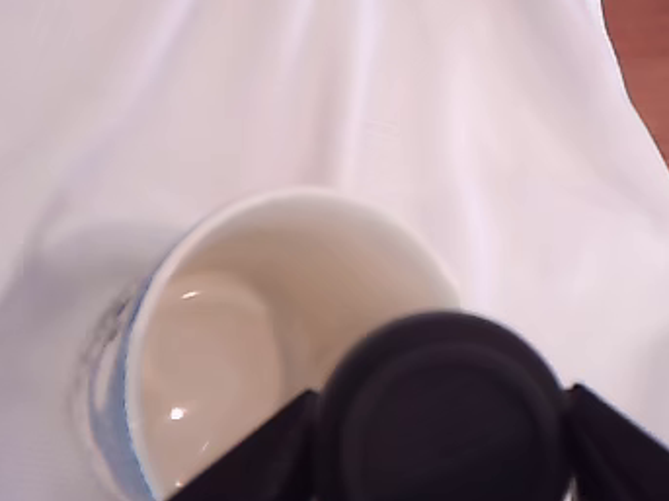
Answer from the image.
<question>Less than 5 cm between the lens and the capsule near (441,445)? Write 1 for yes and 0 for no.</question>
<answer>0</answer>
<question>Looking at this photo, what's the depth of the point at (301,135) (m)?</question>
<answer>0.316 m</answer>
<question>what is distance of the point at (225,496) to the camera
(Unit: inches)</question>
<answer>3.9 in</answer>
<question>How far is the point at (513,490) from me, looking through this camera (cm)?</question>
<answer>10.8 cm</answer>
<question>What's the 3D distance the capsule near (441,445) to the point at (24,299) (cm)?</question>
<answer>18.9 cm</answer>
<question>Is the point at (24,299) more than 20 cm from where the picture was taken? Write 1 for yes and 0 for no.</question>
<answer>1</answer>
